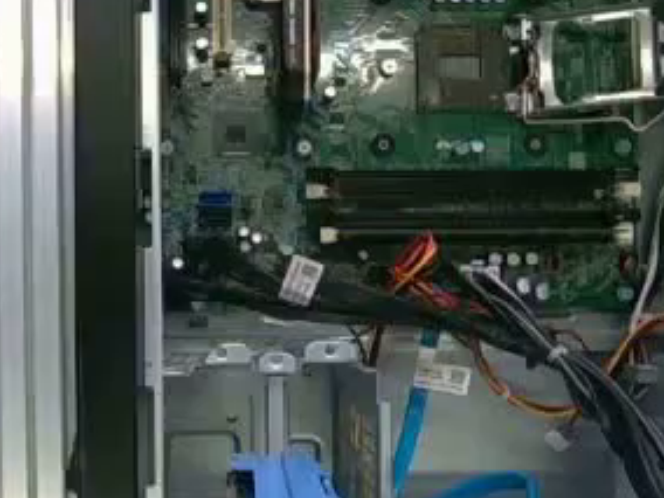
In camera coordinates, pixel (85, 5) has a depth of 0.289 metres.
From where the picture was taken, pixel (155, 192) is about 0.296 metres away.
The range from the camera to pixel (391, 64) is 0.461 metres.
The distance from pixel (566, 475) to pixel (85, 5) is 0.331 metres.
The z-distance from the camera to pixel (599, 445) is 0.478 metres.
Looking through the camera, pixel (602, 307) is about 0.469 metres away.
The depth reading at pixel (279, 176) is 0.452 metres.
